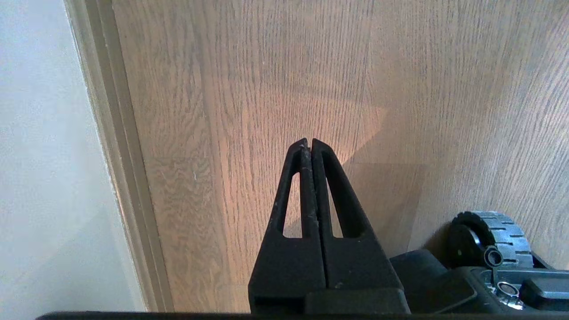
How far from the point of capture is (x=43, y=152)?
314 mm

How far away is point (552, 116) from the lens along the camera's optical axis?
0.465 metres

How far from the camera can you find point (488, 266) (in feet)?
1.274

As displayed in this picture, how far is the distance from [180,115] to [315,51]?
9.19 inches

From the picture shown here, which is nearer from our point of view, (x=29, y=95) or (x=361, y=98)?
(x=29, y=95)

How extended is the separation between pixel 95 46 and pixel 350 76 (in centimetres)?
35.2

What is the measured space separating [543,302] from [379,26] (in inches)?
15.83

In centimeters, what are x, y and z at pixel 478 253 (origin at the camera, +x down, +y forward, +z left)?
(13.2, 43.5, -29.4)

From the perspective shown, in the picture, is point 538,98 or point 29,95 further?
point 538,98

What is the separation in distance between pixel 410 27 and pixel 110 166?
0.480 m

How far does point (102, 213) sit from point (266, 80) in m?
0.310

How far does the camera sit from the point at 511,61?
0.431m

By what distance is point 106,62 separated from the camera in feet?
1.281

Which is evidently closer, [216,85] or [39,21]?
[39,21]

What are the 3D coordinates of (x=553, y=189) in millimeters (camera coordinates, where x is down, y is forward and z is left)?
(41, 519, -486)

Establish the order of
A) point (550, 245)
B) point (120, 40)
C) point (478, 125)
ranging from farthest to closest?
1. point (550, 245)
2. point (478, 125)
3. point (120, 40)

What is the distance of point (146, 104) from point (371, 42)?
35.7 cm

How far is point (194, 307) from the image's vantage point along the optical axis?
2.118ft

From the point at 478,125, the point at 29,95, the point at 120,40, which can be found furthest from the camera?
the point at 478,125

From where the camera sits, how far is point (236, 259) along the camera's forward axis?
59.4cm

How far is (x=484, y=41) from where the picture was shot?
1.378 ft

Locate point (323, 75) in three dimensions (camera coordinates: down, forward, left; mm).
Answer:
(-139, 444, -61)

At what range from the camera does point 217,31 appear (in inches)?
16.36
